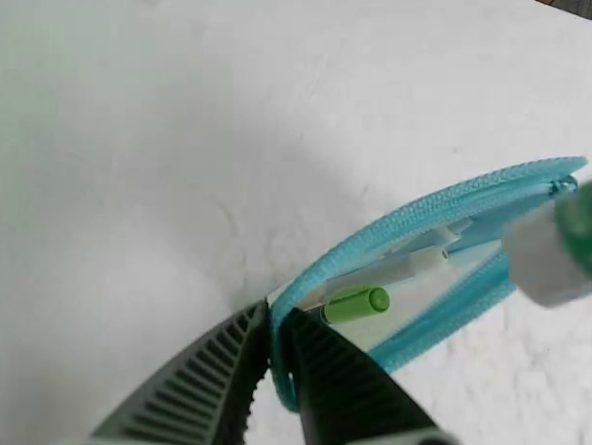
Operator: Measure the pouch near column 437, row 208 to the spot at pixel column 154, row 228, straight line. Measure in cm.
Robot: 23.6 cm
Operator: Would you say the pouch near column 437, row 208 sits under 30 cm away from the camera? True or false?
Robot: True.
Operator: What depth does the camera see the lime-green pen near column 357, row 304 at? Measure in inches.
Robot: About 7.7 in from the camera.
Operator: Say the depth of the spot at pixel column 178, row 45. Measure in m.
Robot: The spot at pixel column 178, row 45 sits about 0.360 m away.
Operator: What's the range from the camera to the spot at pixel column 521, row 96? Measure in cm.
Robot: About 37.1 cm.
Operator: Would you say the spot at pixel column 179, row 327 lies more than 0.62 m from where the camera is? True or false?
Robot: False.
